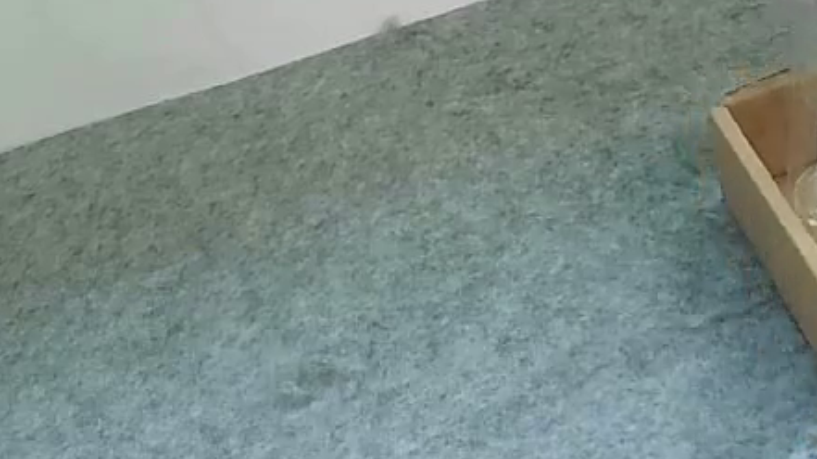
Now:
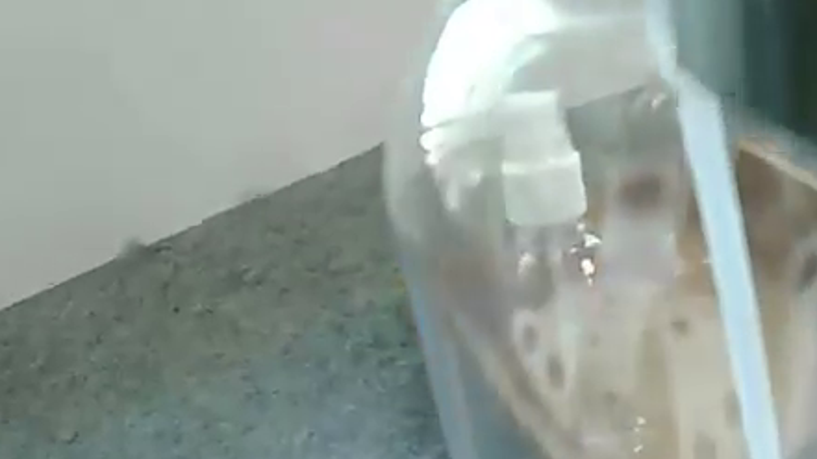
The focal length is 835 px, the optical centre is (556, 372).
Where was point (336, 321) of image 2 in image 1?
[603, 143]
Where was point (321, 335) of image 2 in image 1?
[585, 158]
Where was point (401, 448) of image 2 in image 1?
[666, 302]
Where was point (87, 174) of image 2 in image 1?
out of view
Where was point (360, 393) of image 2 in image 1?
[624, 231]
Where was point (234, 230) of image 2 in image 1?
[497, 22]
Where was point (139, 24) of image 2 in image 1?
out of view
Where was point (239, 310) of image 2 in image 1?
[498, 114]
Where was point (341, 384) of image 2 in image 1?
[604, 216]
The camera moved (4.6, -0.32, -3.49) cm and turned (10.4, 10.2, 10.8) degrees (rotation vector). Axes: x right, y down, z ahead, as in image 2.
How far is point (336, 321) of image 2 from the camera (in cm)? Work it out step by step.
Match in image 1: (603, 143)
Lens distortion: small
With the camera's turn undone = (603, 143) rotated by (-10.4, -10.2, -10.8) degrees = (426, 307)
Parallax in x = 426 − 336 = 90 px
Pixels from centre = 426 − 556 = -130 px
Depth = (focal length × move right − pixels from centre × move ahead) ÷ parallax = (835 × 4.6 − (-130) × (-3.49)) ÷ 90 = (3841 − 453.7) ÷ 90 = 3387.3 ÷ 90 = 37.6 cm
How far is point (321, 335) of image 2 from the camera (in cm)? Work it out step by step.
Match in image 1: (585, 158)
Lens distortion: small
With the camera's turn undone = (585, 158) rotated by (-10.4, -10.2, -10.8) degrees = (411, 324)
Parallax in x = 411 − 321 = 90 px
Pixels from centre = 411 − 556 = -145 px
Depth = (focal length × move right − pixels from centre × move ahead) ÷ parallax = (835 × 4.6 − (-145) × (-3.49)) ÷ 90 = (3841 − 506.05) ÷ 90 = 3334.95 ÷ 90 = 37.1 cm
